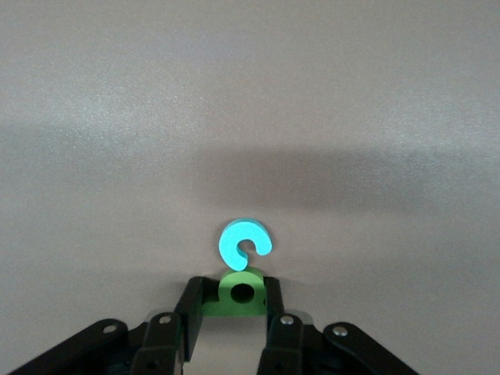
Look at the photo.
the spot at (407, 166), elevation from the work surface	0 centimetres
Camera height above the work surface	15 centimetres
